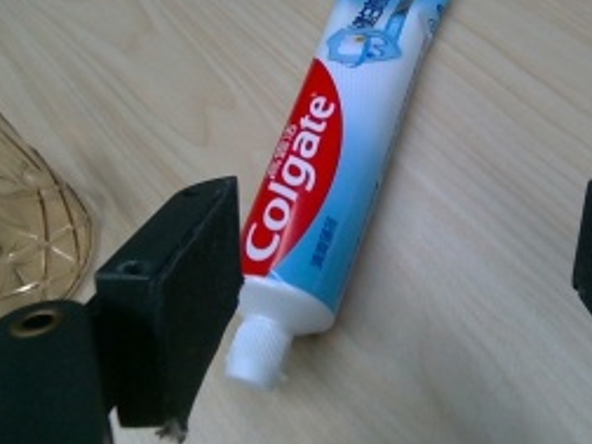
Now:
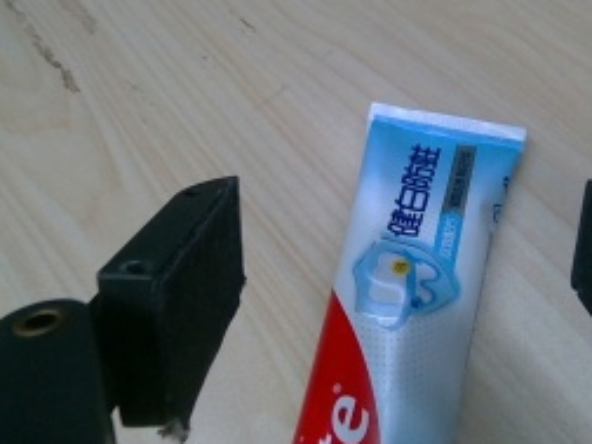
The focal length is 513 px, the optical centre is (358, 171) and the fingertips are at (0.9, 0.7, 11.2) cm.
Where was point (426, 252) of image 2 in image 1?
[378, 32]
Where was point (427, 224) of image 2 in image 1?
[380, 22]
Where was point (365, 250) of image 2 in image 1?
[335, 32]
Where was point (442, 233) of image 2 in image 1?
[390, 24]
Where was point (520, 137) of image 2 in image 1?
out of view
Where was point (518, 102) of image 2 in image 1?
out of view
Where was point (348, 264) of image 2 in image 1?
[324, 40]
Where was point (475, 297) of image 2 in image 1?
[414, 66]
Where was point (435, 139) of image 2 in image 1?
out of view
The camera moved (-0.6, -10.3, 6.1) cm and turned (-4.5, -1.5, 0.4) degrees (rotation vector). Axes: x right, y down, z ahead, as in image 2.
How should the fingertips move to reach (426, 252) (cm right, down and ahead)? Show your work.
Match in image 1: (378, 32)
Lens distortion: small
With the camera's turn undone = (378, 32) rotated by (4.5, 1.5, -0.4) degrees = (391, -13)
Parallax in y = -13 - 252 = -265 px
Pixels from centre = -13 - 171 = -184 px
Depth = (focal length * move down - pixels from centre * move ahead) / parallax = (513 * (-10.3) - (-184) * 6.1) / (-265) = (-5283.9 - (-1122.4)) / (-265) = -4161.5 / (-265) = 15.7 cm
Right of the camera = (x - centre x) * depth / focal length = (426 - 358) * 15.7 / 513 = 2.1 cm
Down from the camera = (y - centre y) * depth / focal length = (252 - 171) * 15.7 / 513 = 2.5 cm
From the fingertips = (right, down, depth) - fingertips = (2.1, 2.5, 15.7) - (0.9, 0.7, 11.2) = (1.2, 1.8, 4.5) cm
If I closed now, would that point be between the fingertips? no
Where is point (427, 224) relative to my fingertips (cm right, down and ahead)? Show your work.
Match in image 1: (380, 22)
Lens distortion: small
With the camera's turn undone = (380, 22) rotated by (4.5, 1.5, -0.4) degrees = (393, -23)
Parallax in y = -23 - 224 = -247 px
Pixels from centre = -23 - 171 = -194 px
Depth = (focal length * move down - pixels from centre * move ahead) / parallax = (513 * (-10.3) - (-194) * 6.1) / (-247) = (-5283.9 - (-1183.4)) / (-247) = -4100.5 / (-247) = 16.6 cm
Right of the camera = (x - centre x) * depth / focal length = (427 - 358) * 16.6 / 513 = 2.2 cm
Down from the camera = (y - centre y) * depth / focal length = (224 - 171) * 16.6 / 513 = 1.7 cm
From the fingertips = (right, down, depth) - fingertips = (2.2, 1.7, 16.6) - (0.9, 0.7, 11.2) = (1.3, 1.0, 5.4) cm
If I closed now, would that point be between the fingertips? no
